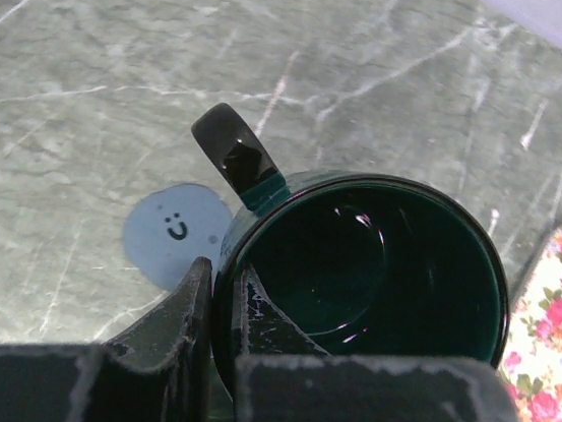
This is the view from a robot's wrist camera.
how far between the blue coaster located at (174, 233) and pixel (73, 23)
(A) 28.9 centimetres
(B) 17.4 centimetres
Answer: (B) 17.4 centimetres
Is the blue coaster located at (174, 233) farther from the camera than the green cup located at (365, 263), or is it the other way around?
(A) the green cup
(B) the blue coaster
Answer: (B) the blue coaster
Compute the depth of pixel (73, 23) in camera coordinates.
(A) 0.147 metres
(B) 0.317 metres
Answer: (B) 0.317 metres
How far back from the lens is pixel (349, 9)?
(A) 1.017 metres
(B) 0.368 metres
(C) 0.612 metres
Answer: (B) 0.368 metres
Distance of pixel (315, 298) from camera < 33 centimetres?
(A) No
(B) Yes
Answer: (B) Yes
